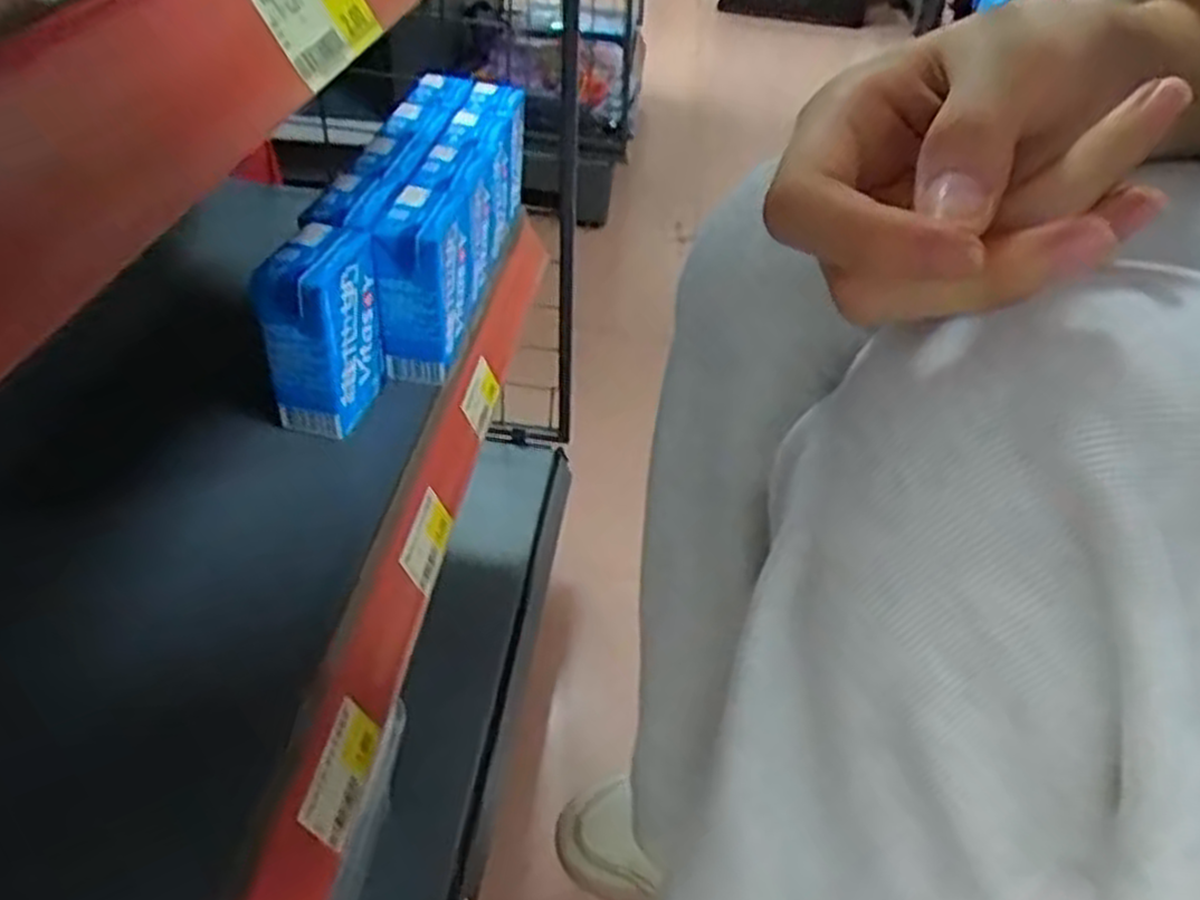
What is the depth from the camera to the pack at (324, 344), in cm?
51.8
